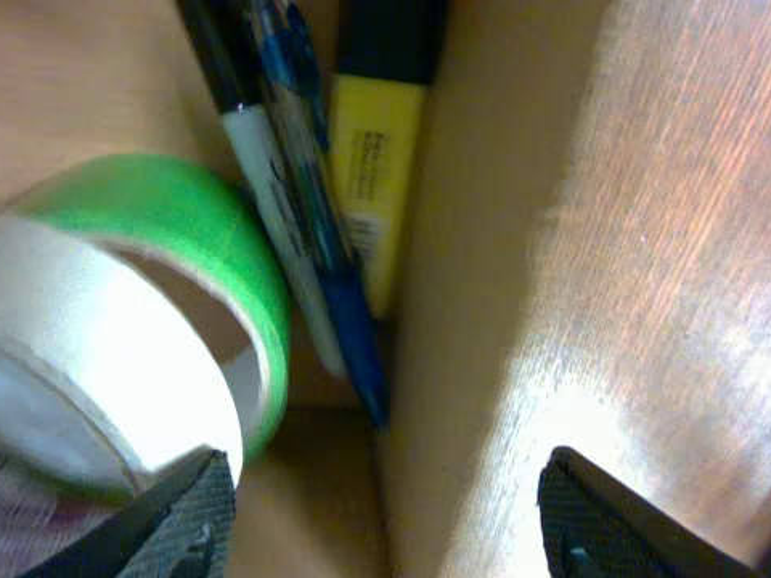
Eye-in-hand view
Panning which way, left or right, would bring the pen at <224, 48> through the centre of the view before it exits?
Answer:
Left.
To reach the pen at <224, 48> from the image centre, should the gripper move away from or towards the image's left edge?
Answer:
Towards.
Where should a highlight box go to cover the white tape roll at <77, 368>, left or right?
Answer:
Left.
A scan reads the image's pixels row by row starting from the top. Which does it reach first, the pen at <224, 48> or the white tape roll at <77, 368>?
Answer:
The pen.
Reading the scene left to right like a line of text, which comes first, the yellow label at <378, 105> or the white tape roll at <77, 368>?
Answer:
The white tape roll.
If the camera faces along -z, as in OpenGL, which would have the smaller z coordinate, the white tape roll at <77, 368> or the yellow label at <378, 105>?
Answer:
The yellow label.
